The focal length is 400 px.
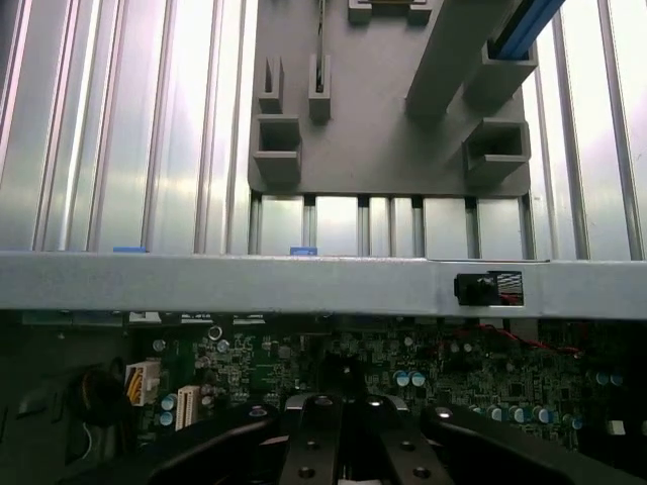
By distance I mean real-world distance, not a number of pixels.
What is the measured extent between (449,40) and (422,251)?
0.137m

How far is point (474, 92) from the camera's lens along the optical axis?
294mm

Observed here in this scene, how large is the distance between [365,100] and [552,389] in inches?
9.35

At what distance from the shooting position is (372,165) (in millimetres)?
294

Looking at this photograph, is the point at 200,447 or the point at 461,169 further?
the point at 461,169

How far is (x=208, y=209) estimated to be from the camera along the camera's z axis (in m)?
0.294

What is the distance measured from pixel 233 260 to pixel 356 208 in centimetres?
18.9

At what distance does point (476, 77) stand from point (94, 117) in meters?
0.289

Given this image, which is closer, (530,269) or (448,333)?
(530,269)

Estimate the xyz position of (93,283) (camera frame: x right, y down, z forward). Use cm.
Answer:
(-6.5, 1.0, 11.3)

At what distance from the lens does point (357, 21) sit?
31.3cm

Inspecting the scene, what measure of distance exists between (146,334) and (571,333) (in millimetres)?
277

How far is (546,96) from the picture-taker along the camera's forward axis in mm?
311

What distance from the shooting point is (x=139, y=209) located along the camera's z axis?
294mm

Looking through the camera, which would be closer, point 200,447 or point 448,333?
point 200,447

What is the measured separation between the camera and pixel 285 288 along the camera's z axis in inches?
4.44

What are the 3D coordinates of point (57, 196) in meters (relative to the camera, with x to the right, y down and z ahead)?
(-0.199, -0.038, 0.295)

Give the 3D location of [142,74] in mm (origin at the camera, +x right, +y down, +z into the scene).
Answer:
(-144, -138, 315)

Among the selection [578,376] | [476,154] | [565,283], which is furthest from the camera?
[476,154]

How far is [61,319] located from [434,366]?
205 mm

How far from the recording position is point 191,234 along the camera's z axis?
0.290m

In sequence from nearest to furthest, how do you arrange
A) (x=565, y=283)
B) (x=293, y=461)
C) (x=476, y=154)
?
(x=293, y=461)
(x=565, y=283)
(x=476, y=154)

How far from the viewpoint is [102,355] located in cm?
22.3
